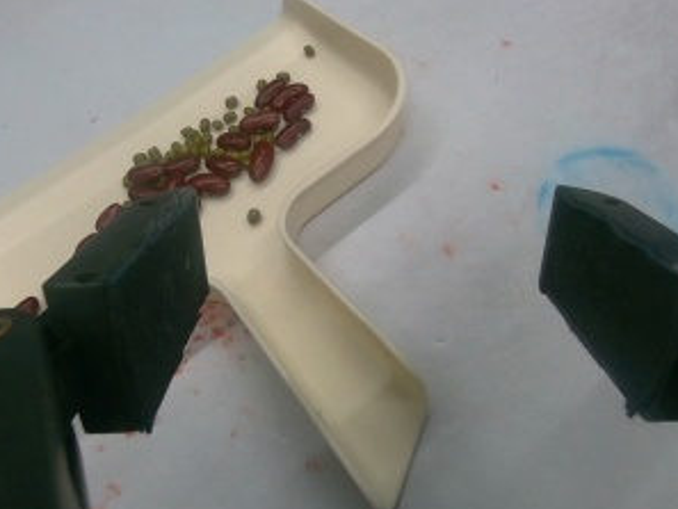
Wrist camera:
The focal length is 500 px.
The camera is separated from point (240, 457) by 13.8 centimetres.
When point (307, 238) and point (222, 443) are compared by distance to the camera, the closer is point (222, 443).
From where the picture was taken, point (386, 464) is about 13.0 centimetres away.
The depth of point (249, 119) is 19.5 centimetres.
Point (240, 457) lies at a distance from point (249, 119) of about 12.4 centimetres.
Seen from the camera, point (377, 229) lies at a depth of 16.6 centimetres.
